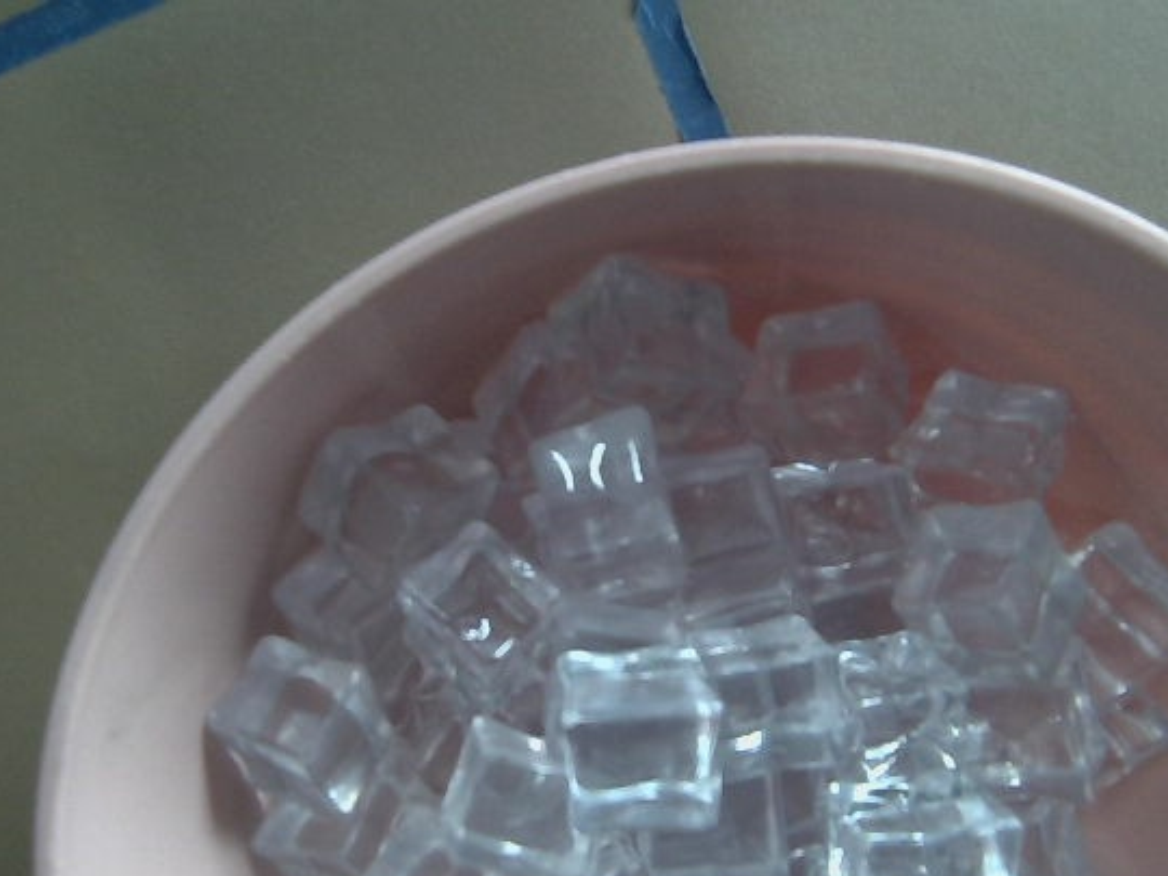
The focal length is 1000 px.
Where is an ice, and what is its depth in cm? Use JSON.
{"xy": [985, 442], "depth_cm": 17.6}
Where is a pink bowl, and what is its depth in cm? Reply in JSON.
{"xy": [1009, 275], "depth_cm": 14.7}
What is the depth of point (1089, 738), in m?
0.17
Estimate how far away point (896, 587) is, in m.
0.17
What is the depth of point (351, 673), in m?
0.18
